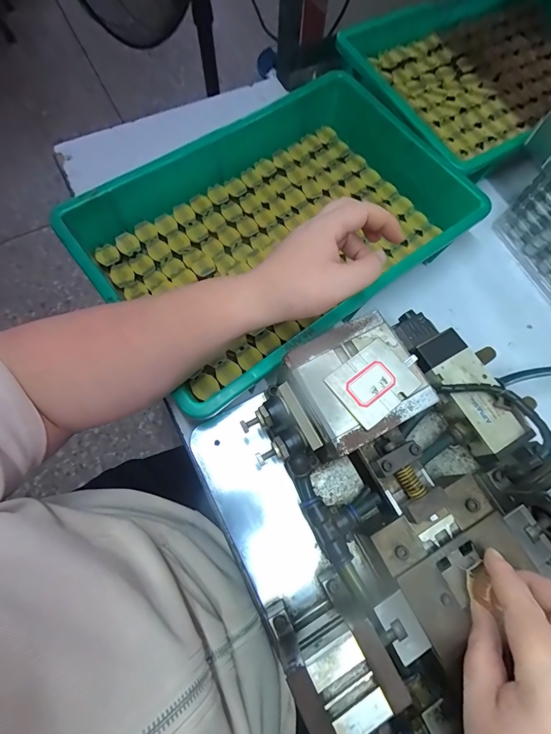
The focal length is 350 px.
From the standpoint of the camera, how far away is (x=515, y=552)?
26.8 cm

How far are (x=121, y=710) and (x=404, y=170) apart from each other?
582mm

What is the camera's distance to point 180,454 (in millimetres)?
520

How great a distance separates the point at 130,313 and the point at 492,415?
340 millimetres

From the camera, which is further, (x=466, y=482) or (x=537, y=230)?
(x=537, y=230)

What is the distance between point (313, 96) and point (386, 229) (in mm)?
305

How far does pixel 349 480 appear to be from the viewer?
33.7 cm

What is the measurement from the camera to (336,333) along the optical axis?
28.4 centimetres

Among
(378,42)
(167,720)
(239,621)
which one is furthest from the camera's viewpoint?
(378,42)

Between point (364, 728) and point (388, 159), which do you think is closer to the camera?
point (364, 728)

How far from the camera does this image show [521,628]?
19.6 cm

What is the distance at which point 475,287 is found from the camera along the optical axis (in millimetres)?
468

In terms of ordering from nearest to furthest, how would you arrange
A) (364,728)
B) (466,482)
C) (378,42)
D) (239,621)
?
(364,728) → (466,482) → (239,621) → (378,42)

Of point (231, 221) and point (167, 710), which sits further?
point (231, 221)

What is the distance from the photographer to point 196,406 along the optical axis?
320 millimetres

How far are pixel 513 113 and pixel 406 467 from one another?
22.21 inches

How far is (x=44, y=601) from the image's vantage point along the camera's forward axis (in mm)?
179

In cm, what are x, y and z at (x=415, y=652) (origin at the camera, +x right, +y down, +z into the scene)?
(9.9, 20.2, 24.6)

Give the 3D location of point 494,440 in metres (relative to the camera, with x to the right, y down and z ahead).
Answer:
(0.204, 0.068, 0.323)

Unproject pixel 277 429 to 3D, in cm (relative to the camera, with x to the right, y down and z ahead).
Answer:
(0.2, 5.6, 30.9)

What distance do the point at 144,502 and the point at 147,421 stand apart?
73.8 centimetres

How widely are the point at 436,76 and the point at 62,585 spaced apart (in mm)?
742

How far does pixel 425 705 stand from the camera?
24.8 centimetres
